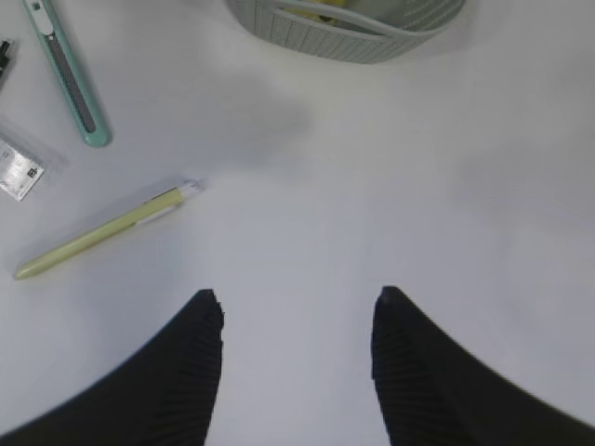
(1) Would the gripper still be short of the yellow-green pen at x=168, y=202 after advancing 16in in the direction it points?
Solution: No
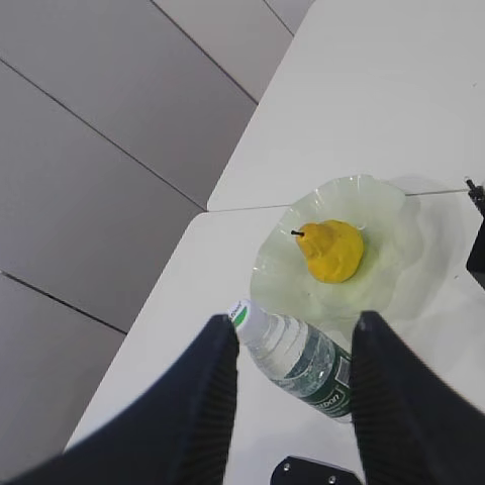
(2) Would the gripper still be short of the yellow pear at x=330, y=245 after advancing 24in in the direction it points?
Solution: No
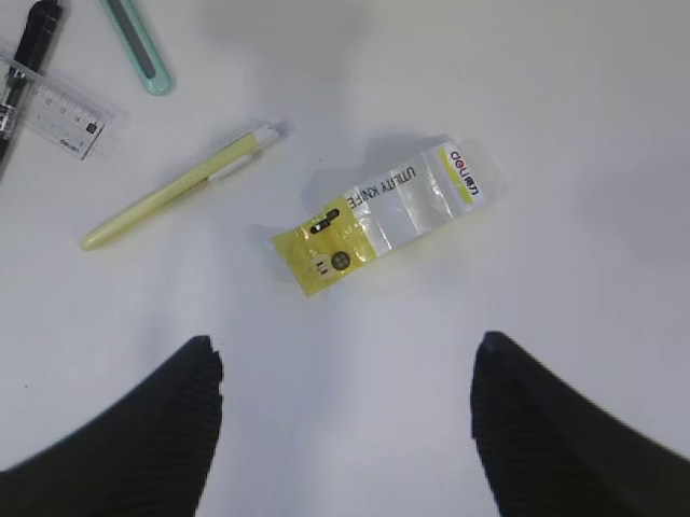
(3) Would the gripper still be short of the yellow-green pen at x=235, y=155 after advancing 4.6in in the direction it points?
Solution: Yes
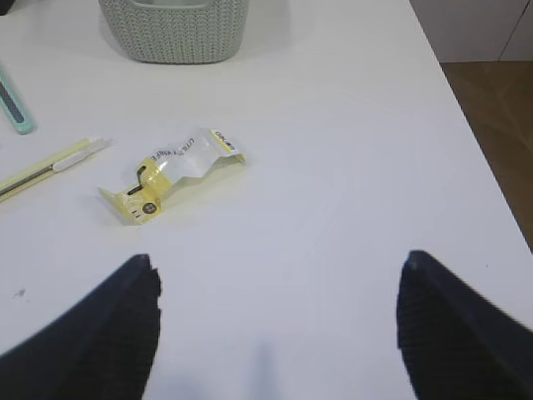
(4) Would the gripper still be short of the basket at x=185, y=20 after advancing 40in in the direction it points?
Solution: No
